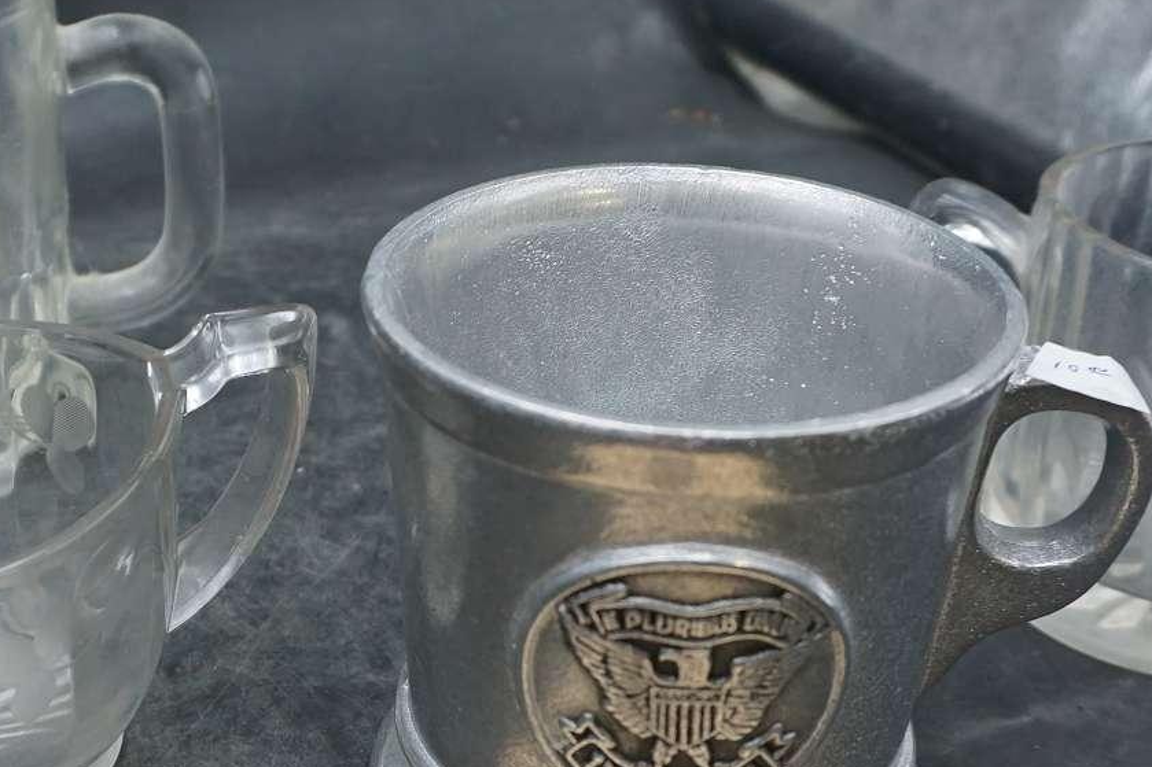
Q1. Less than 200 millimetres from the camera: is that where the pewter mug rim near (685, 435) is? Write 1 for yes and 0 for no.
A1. 0

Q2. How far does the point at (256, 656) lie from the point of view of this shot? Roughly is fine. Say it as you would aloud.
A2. Four hundred seventy millimetres.

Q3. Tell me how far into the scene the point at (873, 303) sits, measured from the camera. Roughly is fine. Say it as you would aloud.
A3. Three hundred seventy-five millimetres.

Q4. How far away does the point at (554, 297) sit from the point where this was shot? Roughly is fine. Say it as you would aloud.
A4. Three hundred eighty-six millimetres.

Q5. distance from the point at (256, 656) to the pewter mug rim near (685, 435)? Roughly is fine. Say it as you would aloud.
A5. One hundred sixty-six millimetres.

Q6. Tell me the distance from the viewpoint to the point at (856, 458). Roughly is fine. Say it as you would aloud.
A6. Three hundred twenty-five millimetres.

